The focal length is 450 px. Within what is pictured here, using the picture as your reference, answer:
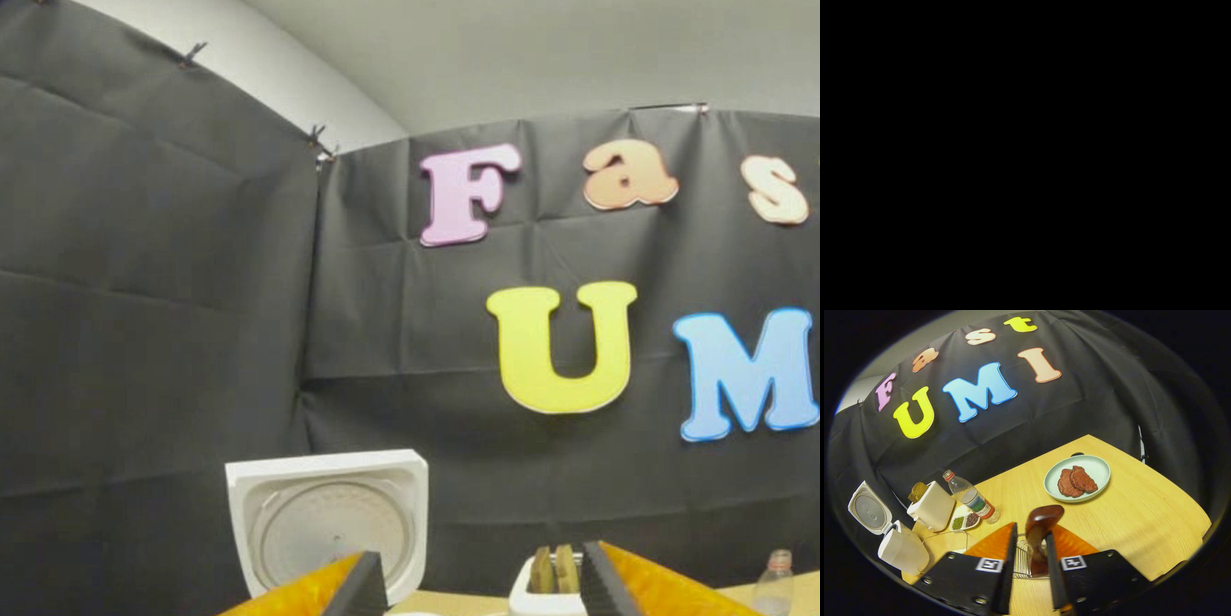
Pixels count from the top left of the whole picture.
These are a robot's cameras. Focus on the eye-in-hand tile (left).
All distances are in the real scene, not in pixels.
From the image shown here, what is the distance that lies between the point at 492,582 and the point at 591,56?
3.044 metres

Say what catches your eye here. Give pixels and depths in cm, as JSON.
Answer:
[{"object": "bottle", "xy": [773, 588], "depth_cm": 33.8}]

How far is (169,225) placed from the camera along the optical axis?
36.35 inches

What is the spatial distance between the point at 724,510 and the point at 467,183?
3.824ft

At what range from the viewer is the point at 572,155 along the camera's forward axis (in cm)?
112.2

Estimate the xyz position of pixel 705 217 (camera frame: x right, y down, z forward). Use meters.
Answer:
(0.705, -0.277, 0.890)

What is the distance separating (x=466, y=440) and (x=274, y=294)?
0.695 meters

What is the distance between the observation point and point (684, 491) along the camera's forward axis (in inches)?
28.06

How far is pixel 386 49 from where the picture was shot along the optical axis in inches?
97.43

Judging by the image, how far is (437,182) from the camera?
50.85 inches

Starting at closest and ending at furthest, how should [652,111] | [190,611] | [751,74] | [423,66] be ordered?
[190,611], [652,111], [751,74], [423,66]

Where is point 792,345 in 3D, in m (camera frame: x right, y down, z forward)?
(0.835, 0.066, 0.704)

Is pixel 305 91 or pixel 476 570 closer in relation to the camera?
pixel 476 570

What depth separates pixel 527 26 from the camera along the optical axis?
2.096 meters

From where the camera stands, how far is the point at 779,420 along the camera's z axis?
0.668 metres

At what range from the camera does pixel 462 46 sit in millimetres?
2386

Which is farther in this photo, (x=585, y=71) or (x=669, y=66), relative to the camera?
(x=585, y=71)

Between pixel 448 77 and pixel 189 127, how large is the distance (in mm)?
2287
